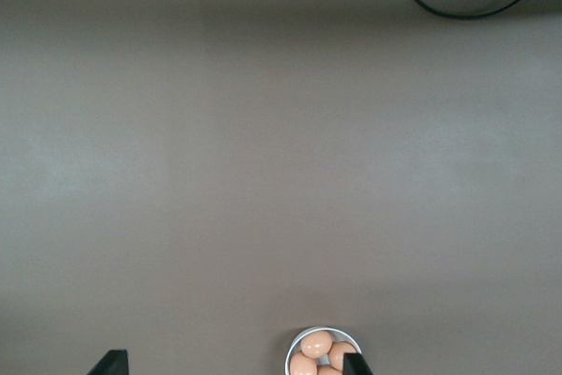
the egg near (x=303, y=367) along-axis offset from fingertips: 13.9 in
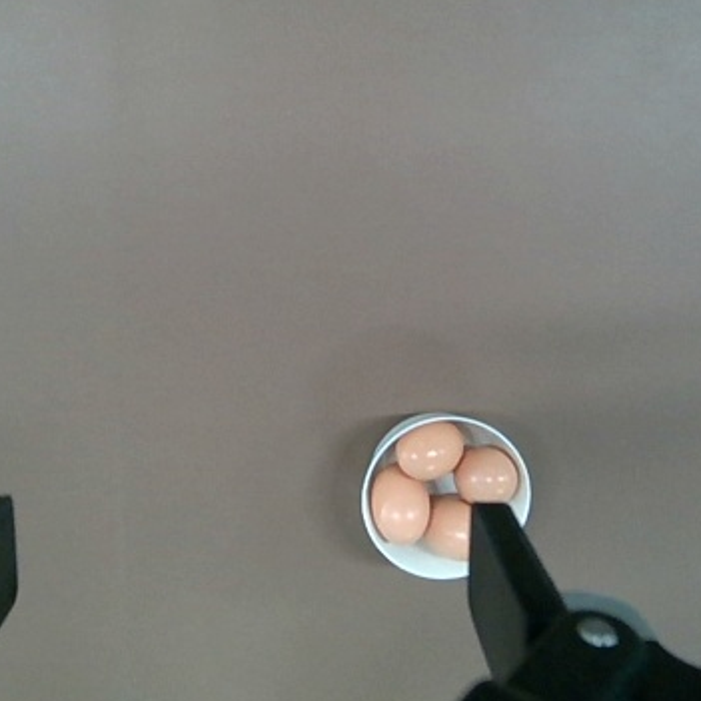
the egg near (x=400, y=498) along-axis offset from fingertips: 13.8 in
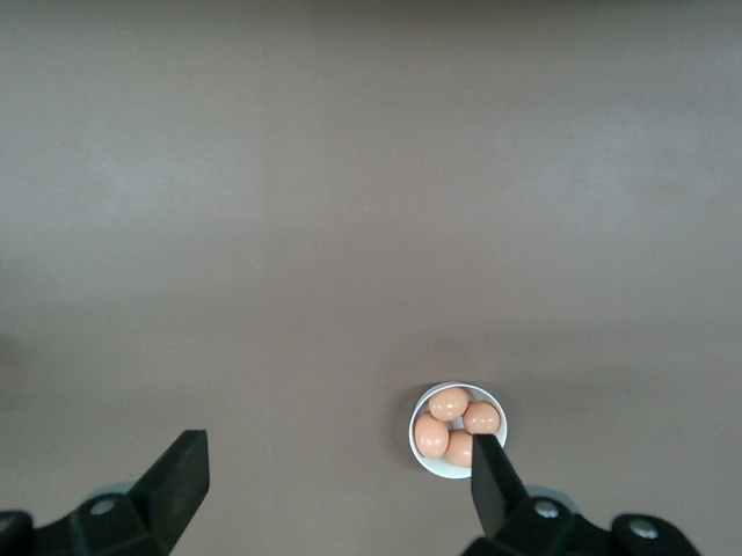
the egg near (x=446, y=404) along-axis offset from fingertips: 13.8 in
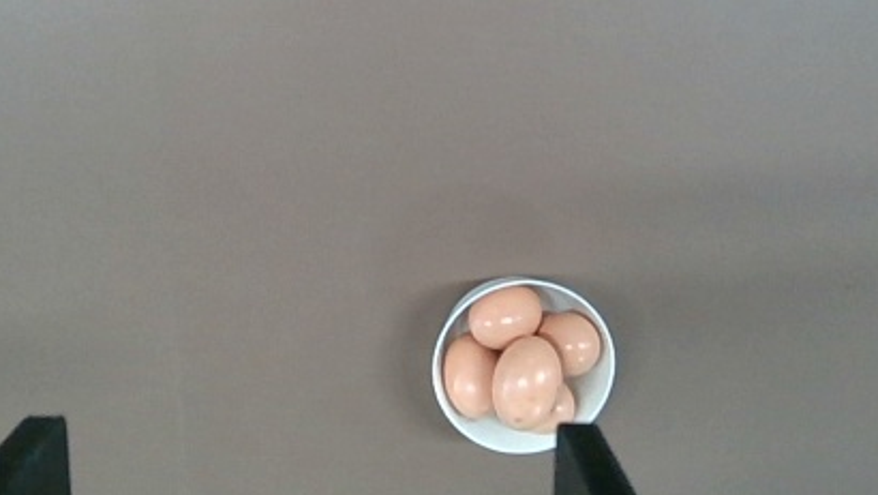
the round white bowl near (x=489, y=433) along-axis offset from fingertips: 14.1 in
